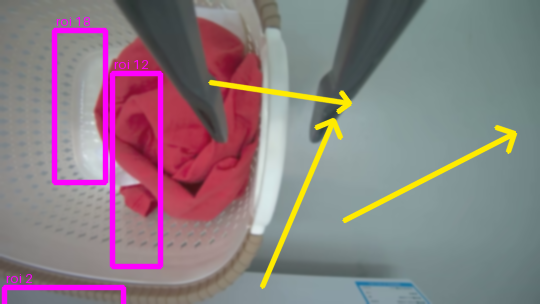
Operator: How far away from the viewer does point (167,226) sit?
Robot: 7.9 inches
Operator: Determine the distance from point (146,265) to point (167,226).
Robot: 1.7 inches
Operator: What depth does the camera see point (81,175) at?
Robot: 9.5 inches
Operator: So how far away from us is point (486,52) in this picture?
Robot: 9.4 inches
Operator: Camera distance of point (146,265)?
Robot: 6.2 inches
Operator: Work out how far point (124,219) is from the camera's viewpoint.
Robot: 8.2 inches
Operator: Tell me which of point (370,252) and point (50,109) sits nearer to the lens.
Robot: point (50,109)
